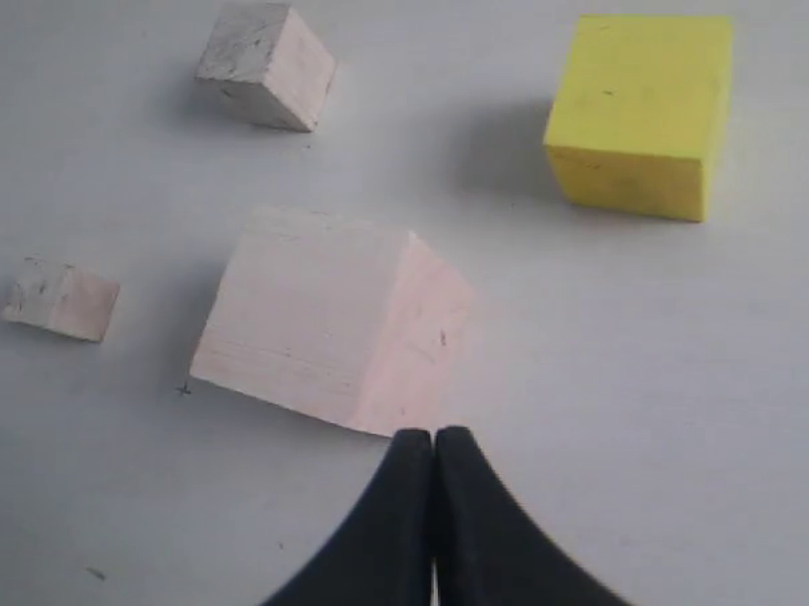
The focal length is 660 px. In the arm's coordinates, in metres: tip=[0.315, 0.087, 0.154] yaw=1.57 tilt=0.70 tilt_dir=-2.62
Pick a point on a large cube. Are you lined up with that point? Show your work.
Large cube: pixel (337, 321)
Where the gripper would land if lowered vertically: (584, 466)
Error right in the image: about -0.081 m
Error up in the image: about 0.054 m
Image right, in the arm's axes = (cos(yaw), sin(yaw)) = (cos(1.57), sin(1.57)) = (0.001, 1.000)
Image up, in the arm's axes = (-sin(yaw), cos(yaw)) = (-1.000, 0.001)
Move = error right * image right + error up * image up = -0.081 * (0.001, 1.000) + 0.054 * (-1.000, 0.001) = (-0.054, -0.081) m
New position = tip + move = (0.315, 0.087) + (-0.054, -0.081) = (0.261, 0.006) m
Distance to move = sqrt((-0.054)^2 + (-0.081)^2) = 0.097 m
Lined up (within 0.02 m)? 0.097 >= 0.02, so no
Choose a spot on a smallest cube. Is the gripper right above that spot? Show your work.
Smallest cube: pixel (60, 299)
Where the gripper would land if lowered vertically: (584, 466)
Error right in the image: about -0.285 m
Error up in the image: about 0.087 m
Image right, in the arm's axes = (cos(yaw), sin(yaw)) = (cos(1.57), sin(1.57)) = (0.001, 1.000)
Image up, in the arm's axes = (-sin(yaw), cos(yaw)) = (-1.000, 0.001)
Move = error right * image right + error up * image up = -0.285 * (0.001, 1.000) + 0.087 * (-1.000, 0.001) = (-0.087, -0.285) m
New position = tip + move = (0.315, 0.087) + (-0.087, -0.285) = (0.228, -0.198) m
Distance to move = sqrt((-0.087)^2 + (-0.285)^2) = 0.298 m
Lined up (within 0.02 m)? 0.298 >= 0.02, so no
